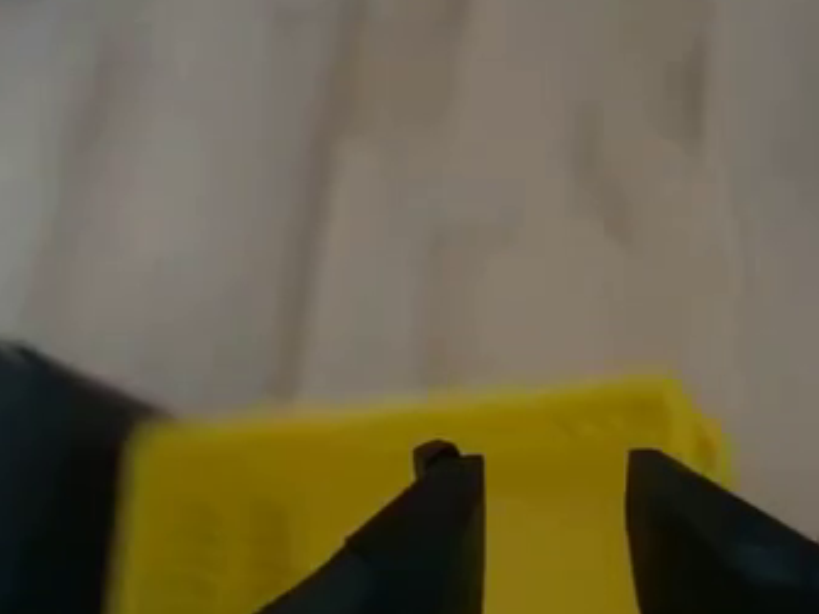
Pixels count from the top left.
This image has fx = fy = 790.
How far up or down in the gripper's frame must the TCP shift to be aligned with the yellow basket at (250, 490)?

Down 7.0 centimetres.

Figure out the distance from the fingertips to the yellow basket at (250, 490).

Approximately 16.5 centimetres.

